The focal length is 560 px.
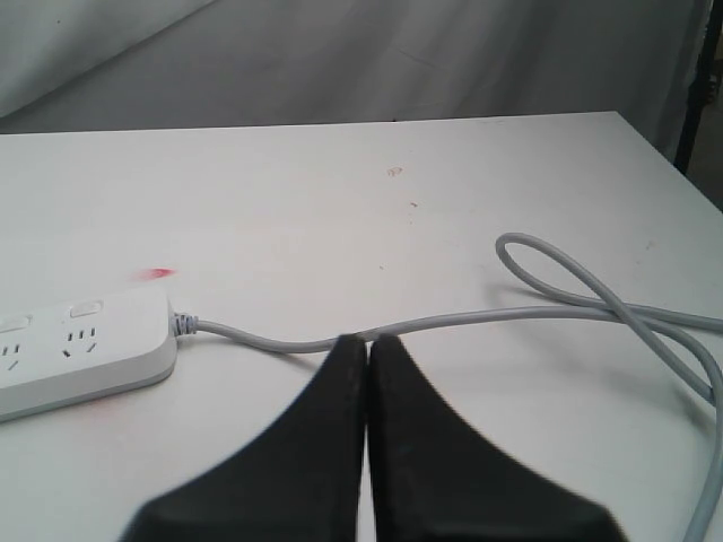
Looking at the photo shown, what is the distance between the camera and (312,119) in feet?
3.194

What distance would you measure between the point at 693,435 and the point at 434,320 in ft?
0.507

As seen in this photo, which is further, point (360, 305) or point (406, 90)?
point (406, 90)

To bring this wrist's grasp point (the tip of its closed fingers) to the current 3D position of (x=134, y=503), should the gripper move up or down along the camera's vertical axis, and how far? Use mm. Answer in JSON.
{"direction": "down", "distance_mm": 98}

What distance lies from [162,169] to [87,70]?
433 millimetres

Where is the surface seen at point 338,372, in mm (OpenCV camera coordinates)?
(-4, 22, 97)

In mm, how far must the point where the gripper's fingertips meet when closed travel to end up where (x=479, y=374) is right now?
245

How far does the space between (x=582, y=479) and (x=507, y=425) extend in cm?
4.6

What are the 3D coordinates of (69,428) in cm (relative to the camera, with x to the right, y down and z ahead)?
(-16.8, 10.6, 32.5)

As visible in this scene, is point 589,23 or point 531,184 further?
point 589,23

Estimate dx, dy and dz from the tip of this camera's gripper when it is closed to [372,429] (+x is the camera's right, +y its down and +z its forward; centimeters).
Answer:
(0.1, 0.0, -1.8)

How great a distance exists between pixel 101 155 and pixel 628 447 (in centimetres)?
57.1

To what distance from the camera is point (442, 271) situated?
1.423 ft

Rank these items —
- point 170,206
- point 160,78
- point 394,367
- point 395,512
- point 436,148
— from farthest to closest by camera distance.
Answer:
point 160,78
point 436,148
point 170,206
point 394,367
point 395,512

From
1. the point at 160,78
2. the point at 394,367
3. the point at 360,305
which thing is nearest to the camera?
the point at 394,367

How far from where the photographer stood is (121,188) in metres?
0.554

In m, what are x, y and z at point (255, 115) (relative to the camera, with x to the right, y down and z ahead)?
(-0.179, -0.224, 0.958)

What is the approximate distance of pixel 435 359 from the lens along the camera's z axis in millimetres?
360

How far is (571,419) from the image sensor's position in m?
0.321

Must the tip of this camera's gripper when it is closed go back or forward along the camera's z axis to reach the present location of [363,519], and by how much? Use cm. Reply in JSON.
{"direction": "forward", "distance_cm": 16.1}

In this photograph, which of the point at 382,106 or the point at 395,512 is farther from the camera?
the point at 382,106

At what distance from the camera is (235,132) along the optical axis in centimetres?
66.0

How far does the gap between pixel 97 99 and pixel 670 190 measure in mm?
846

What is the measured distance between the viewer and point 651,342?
0.327m

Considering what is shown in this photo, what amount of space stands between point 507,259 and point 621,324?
88 millimetres

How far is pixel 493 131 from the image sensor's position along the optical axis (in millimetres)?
642

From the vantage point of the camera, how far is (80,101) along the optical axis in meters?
0.923
